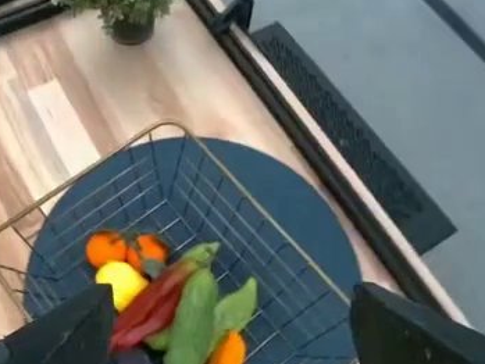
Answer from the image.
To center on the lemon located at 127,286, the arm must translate left.
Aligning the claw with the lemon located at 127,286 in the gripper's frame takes 0.076 m to the left and 0.163 m down.
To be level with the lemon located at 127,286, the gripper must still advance 0.311 m.
